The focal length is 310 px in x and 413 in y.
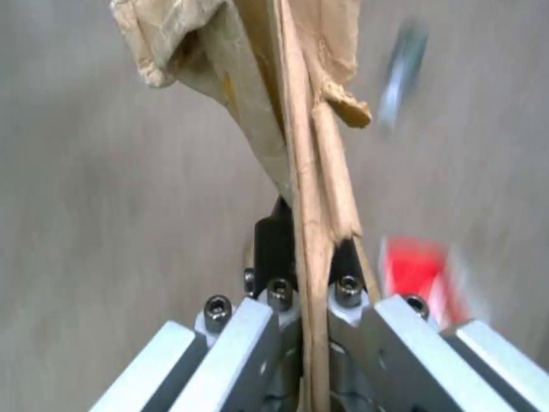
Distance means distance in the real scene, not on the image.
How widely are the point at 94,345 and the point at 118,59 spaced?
39.5 cm

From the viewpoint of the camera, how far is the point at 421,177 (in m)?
0.524

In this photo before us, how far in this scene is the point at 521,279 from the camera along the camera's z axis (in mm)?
459

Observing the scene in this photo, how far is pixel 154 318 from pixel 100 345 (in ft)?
0.208

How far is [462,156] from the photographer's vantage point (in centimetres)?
55.5

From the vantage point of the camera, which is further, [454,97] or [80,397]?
[454,97]

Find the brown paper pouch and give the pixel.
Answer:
[278, 77]

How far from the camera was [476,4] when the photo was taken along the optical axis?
0.799m

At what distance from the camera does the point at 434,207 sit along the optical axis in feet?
1.635

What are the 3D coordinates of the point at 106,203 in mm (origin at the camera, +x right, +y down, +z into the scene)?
(-239, -3, 437)

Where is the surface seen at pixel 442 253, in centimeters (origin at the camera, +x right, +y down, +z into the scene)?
(24.6, 5.3, 46.2)

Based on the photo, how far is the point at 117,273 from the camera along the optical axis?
395 mm

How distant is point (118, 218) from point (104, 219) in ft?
0.061

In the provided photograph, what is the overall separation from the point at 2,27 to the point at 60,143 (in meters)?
0.268

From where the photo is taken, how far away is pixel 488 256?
18.51 inches

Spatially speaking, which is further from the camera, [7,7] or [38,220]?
[7,7]

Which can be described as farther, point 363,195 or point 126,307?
point 363,195

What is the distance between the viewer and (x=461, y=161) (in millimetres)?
551
